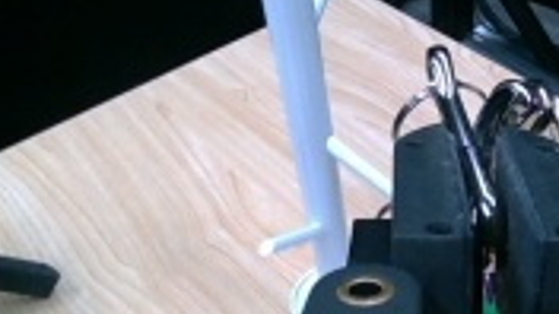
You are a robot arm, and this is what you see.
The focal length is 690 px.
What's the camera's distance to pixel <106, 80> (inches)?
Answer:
43.3 in
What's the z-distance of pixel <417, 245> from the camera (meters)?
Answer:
0.077 m
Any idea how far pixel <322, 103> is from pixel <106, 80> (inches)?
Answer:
33.2 in
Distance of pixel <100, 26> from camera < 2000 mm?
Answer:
yes
